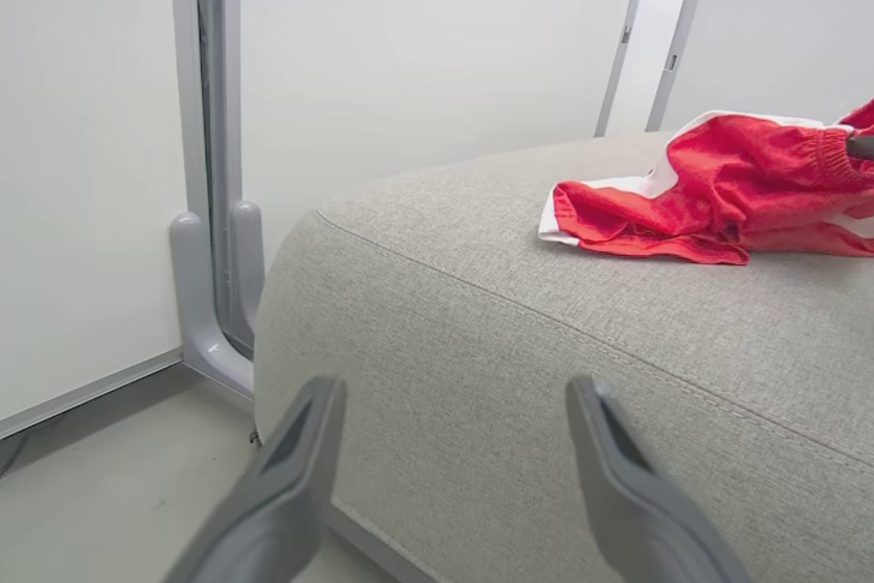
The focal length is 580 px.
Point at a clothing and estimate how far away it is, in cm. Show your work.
Pixel: (756, 186)
Endpoints: (738, 113), (760, 250)
Span in pixels = √((760 − 738)² + (250 − 113)²) = 139 px
Physical span ≈ 8.8 cm
Depth = focal length × physical span ÷ span in pixels = 580 × 8.8 ÷ 139 = 36.7 cm
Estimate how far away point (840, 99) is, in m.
1.12
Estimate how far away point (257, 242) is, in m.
0.72
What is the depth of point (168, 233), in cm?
61.8
